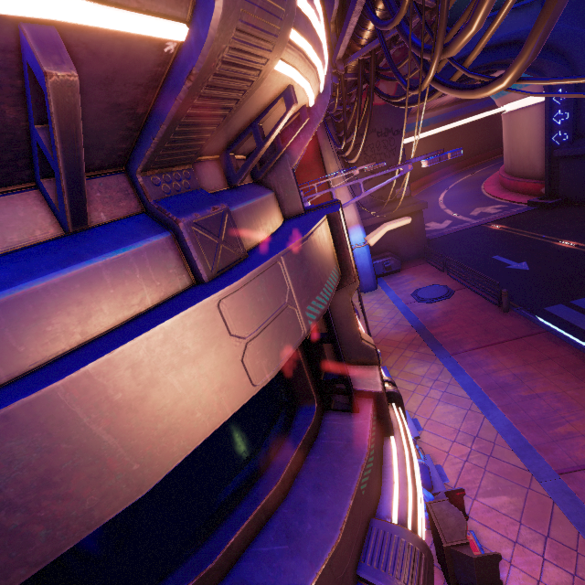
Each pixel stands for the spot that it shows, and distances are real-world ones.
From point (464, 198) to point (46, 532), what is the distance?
41799 mm

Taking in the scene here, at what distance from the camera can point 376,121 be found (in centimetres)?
1900

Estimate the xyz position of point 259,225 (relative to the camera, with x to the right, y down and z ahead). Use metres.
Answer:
(-0.29, -0.58, 2.51)

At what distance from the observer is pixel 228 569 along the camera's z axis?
230cm

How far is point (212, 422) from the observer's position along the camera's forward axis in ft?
5.02

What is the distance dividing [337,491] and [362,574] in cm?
70

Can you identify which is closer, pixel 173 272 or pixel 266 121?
pixel 173 272

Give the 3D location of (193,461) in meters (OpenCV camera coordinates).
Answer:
(-0.76, 1.30, 2.25)

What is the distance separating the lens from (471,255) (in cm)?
1992

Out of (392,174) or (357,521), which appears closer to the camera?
(357,521)

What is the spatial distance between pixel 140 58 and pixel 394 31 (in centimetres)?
883

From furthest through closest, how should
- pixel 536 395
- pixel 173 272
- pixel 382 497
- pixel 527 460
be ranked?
pixel 536 395, pixel 527 460, pixel 382 497, pixel 173 272

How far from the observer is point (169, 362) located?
1.36m

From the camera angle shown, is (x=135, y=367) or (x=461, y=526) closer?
(x=135, y=367)

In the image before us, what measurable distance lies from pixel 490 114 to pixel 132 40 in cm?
7493

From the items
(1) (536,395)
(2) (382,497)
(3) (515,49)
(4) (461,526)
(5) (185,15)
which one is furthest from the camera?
(3) (515,49)

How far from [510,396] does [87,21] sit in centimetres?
1188

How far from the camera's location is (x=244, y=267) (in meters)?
1.84

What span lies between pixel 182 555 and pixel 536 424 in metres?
9.78

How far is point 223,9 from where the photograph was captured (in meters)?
1.04

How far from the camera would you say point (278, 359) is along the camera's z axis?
1855mm

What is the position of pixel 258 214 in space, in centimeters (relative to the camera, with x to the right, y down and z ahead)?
(-30, -68, 253)

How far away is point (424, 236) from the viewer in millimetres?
21297
